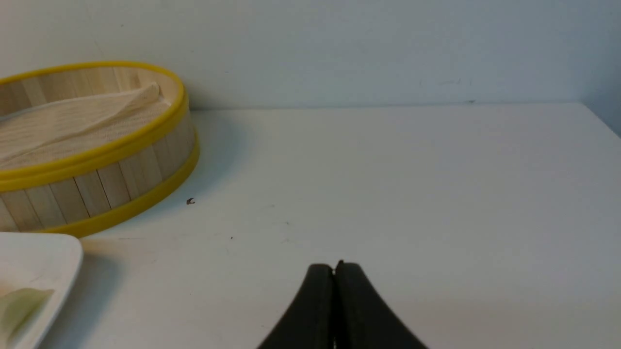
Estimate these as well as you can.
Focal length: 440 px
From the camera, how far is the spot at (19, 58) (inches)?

21.9 inches

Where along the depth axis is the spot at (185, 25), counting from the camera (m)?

0.522 meters

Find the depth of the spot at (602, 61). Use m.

0.528 meters

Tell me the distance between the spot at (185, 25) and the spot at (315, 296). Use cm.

50.1 centimeters

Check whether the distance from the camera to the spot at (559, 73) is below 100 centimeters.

Yes

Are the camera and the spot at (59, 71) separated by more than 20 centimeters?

Yes

